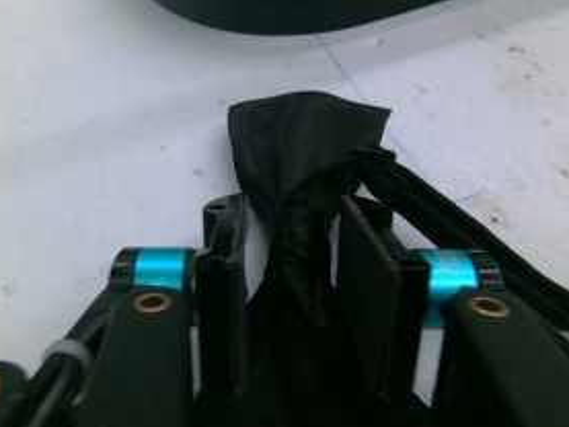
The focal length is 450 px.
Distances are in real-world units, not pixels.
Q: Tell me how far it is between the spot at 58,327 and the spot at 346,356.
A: They're about 74 millimeters apart.
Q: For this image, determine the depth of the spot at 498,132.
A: About 146 millimeters from the camera.
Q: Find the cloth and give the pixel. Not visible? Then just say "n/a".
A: 309,140
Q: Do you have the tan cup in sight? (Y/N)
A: N
